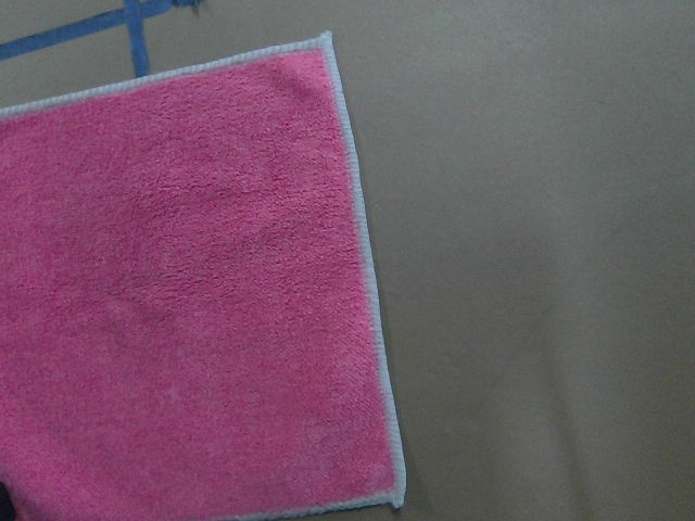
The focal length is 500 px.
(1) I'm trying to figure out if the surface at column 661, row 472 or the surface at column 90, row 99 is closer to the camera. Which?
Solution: the surface at column 661, row 472
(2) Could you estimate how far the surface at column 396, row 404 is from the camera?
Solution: 25.0 cm
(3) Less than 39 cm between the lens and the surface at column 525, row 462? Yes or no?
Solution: yes
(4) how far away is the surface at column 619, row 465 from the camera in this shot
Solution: 23.3 cm
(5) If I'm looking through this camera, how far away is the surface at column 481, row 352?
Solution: 24.6 cm
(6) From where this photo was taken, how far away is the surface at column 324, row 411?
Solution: 25.1 cm
